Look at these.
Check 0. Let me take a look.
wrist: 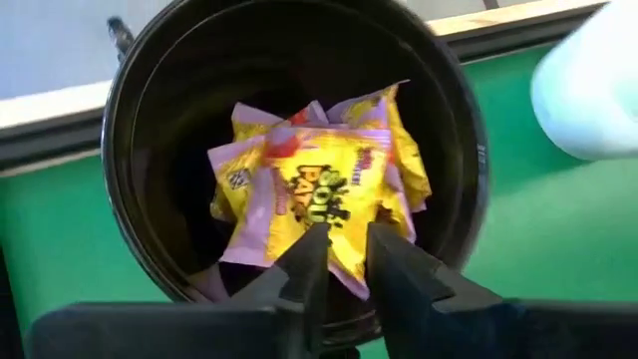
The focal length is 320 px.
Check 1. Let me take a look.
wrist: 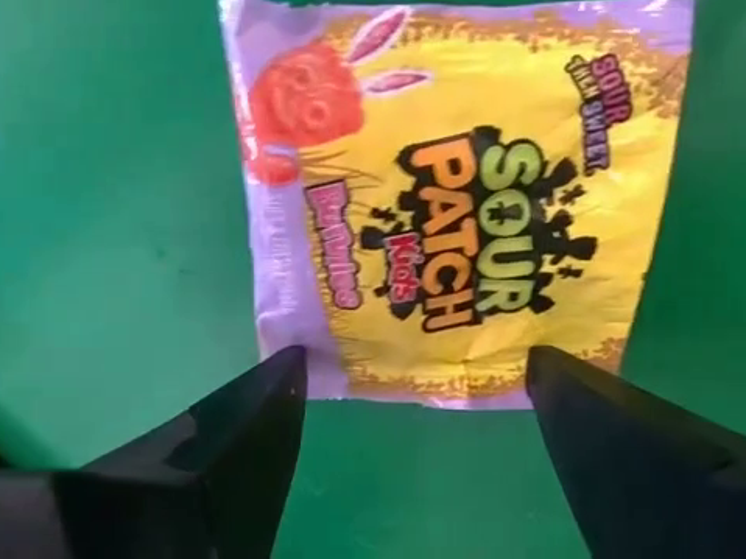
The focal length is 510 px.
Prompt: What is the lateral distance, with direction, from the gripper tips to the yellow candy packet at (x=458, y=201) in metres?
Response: 0.003 m right.

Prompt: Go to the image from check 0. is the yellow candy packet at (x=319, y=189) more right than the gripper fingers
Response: No.

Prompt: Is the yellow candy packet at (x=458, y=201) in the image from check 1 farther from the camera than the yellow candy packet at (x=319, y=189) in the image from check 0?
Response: No.

